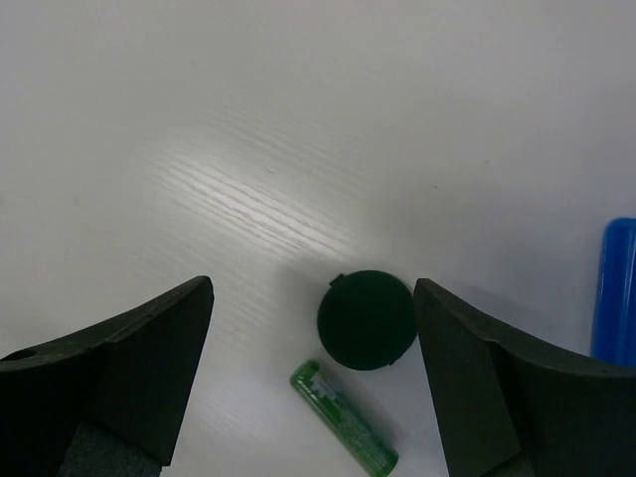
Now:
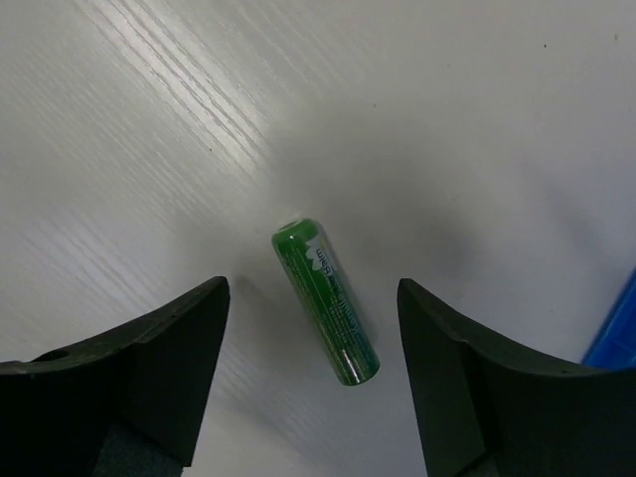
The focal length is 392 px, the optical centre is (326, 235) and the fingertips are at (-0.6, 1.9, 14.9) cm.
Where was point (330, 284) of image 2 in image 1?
[337, 404]
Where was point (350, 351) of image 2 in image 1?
[367, 452]
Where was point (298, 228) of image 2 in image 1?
[304, 368]
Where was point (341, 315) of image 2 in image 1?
[351, 426]
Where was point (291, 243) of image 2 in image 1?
[300, 382]
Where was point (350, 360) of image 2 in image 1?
[370, 459]
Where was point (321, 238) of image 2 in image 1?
[322, 371]
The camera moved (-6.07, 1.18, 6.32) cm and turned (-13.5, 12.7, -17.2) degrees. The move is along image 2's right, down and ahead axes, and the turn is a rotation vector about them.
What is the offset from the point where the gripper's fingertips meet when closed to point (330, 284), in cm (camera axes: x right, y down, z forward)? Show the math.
In image 1: (337, 404)
Lens distortion: small
Without the rotation = (337, 404) rotated by (13.5, -12.7, 17.2) degrees = (217, 290)
Shift in x = 217 − 330 = -113 px
Pixels from centre = 217 − 326 = -109 px
Depth = (focal length × move right − pixels from centre × move ahead) / shift = (392 × (-6.07) − (-109) × 6.32) / (-113) = (-2379.44 − (-688.88)) / (-113) = -1690.56 / (-113) = 15.0 cm
Right of the camera = (x − centre x) × depth / focal length = (330 − 326) × 15.0 / 392 = 0.2 cm
Down from the camera = (y − centre y) × depth / focal length = (284 − 235) × 15.0 / 392 = 1.9 cm
Offset = (right, down, depth) − fingertips = (0.2, 1.9, 15.0) − (-0.6, 1.9, 14.9) = (0.8, 0.0, 0.1) cm
Is that point where the fingertips would close? yes
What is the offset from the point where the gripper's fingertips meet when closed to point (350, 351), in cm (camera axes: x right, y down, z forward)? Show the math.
In image 1: (367, 452)
Lens distortion: small
Without the rotation = (367, 452) rotated by (13.5, -12.7, 17.2) degrees = (233, 337)
Shift in x = 233 − 350 = -117 px
Pixels from centre = 233 − 326 = -93 px
Depth = (focal length × move right − pixels from centre × move ahead) / shift = (392 × (-6.07) − (-93) × 6.32) / (-117) = (-2379.44 − (-587.76)) / (-117) = -1791.68 / (-117) = 15.3 cm
Right of the camera = (x − centre x) × depth / focal length = (350 − 326) × 15.3 / 392 = 0.9 cm
Down from the camera = (y − centre y) × depth / focal length = (351 − 235) × 15.3 / 392 = 4.5 cm
Offset = (right, down, depth) − fingertips = (0.9, 4.5, 15.3) − (-0.6, 1.9, 14.9) = (1.5, 2.6, 0.4) cm
Is that point where the fingertips would close? no
